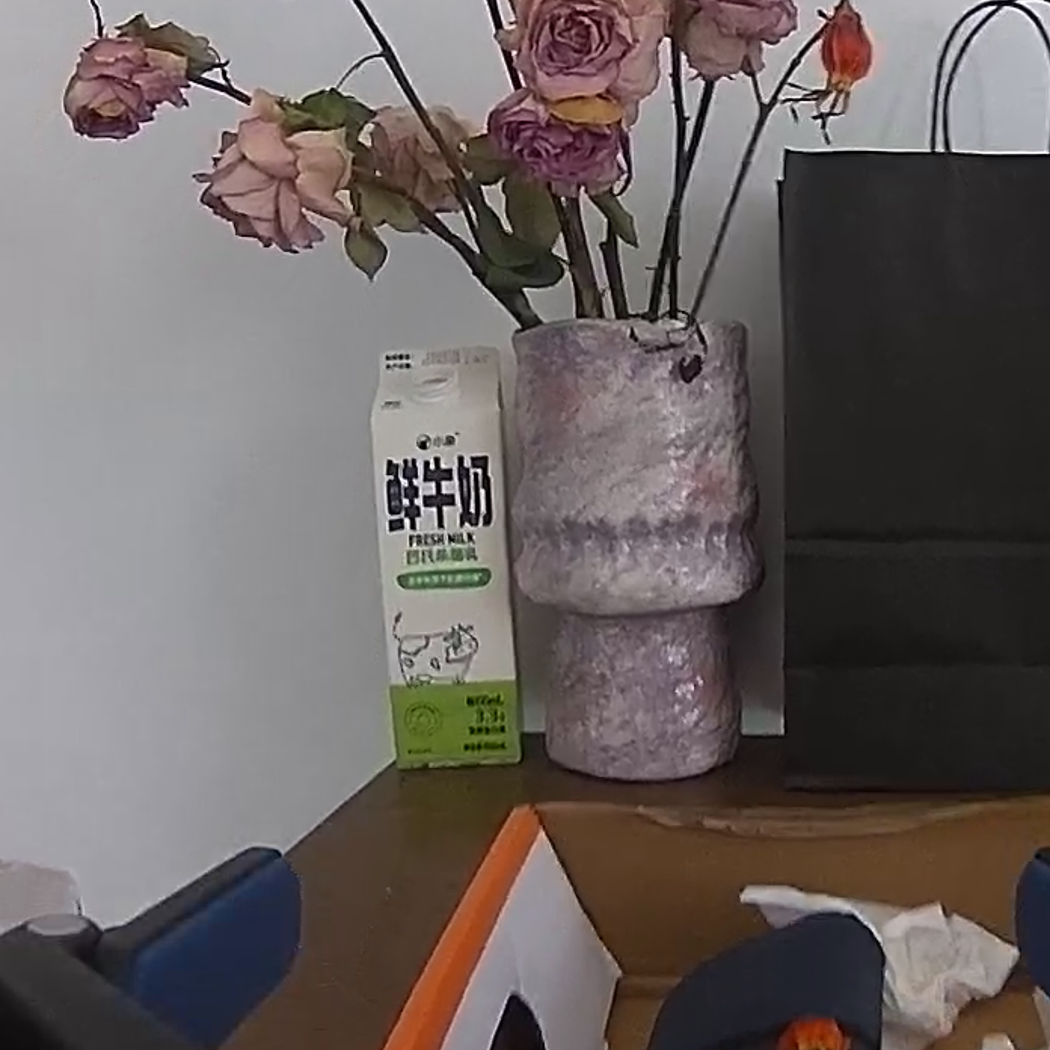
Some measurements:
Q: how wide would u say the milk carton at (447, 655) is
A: That'd be about 7.1 cm.
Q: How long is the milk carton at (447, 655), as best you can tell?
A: Somewhere around 23.5 cm.
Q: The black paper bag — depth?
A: That's 53.7 cm.
